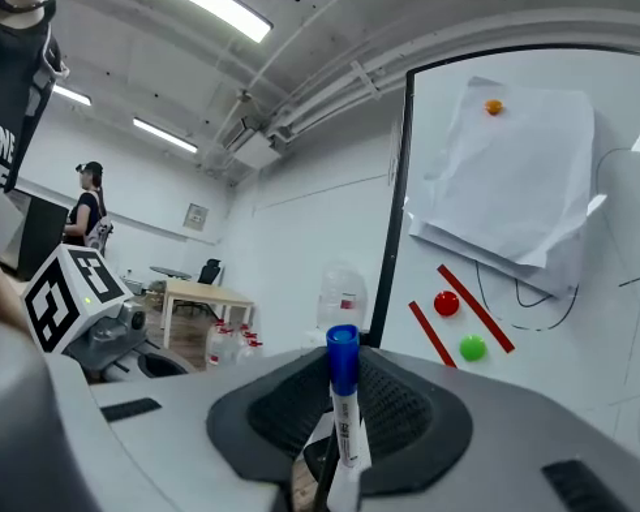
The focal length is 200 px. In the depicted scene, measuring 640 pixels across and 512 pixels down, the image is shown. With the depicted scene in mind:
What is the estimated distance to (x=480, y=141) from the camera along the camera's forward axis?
201mm

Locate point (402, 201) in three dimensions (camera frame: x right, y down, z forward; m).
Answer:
(0.126, -0.085, 0.280)

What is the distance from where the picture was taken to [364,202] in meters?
1.585

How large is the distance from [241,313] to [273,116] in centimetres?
268.9

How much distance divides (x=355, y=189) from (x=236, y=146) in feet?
7.387

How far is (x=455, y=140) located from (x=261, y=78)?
2580 millimetres

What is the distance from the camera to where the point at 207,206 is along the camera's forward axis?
4230mm

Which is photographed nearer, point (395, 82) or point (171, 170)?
point (395, 82)

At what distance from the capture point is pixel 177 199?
3.875 metres

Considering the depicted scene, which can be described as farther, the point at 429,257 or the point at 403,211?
the point at 403,211

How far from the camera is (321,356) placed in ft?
0.338

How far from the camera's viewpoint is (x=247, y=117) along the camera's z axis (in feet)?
7.605

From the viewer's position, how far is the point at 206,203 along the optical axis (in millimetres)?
4218

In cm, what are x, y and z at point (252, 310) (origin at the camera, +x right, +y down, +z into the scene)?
(-90.4, 72.3, 253.9)

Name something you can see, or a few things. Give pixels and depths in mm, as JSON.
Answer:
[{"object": "blue cap", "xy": [343, 362], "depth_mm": 105}]

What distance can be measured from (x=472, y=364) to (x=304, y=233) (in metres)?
1.984

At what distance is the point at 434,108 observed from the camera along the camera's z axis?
10.52 inches

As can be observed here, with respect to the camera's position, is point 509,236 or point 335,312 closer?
point 509,236
